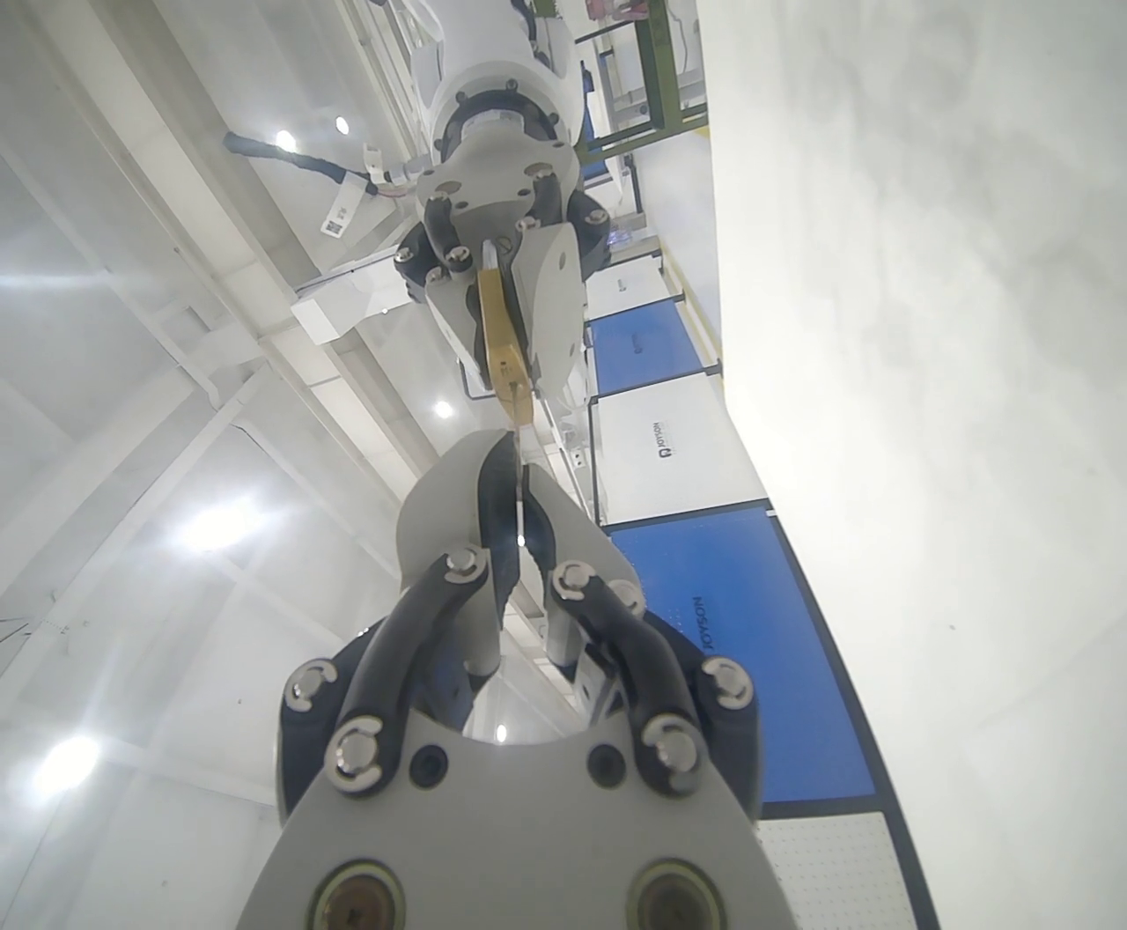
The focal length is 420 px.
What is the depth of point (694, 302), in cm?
400.2
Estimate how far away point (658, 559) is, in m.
2.444
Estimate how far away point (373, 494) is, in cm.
425.1
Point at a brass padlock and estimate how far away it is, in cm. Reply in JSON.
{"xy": [500, 342], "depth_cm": 13.1}
